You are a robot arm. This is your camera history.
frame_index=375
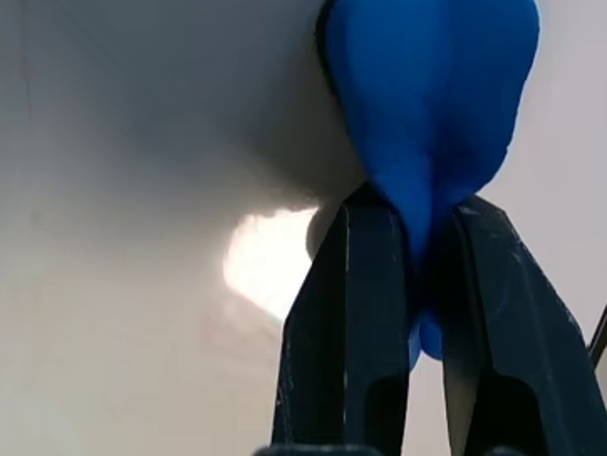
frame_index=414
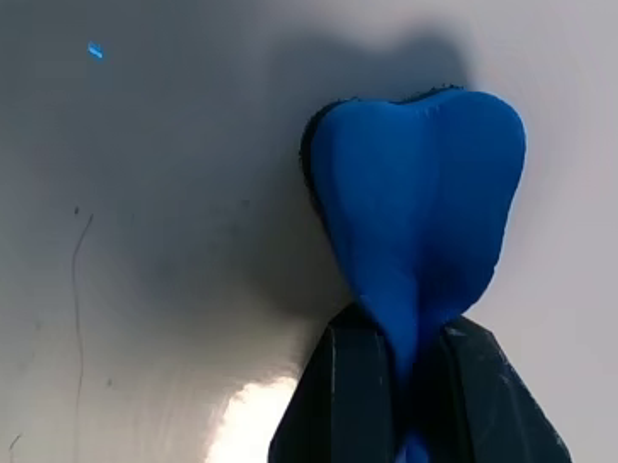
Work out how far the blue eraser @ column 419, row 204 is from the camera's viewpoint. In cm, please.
11.2 cm

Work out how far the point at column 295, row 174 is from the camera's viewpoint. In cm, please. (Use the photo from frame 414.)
12.7 cm

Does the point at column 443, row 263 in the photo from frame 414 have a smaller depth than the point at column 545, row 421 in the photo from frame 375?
no

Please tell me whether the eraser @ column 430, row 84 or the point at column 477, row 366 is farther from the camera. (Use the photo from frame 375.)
the eraser @ column 430, row 84

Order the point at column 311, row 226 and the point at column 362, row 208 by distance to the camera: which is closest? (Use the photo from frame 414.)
the point at column 362, row 208

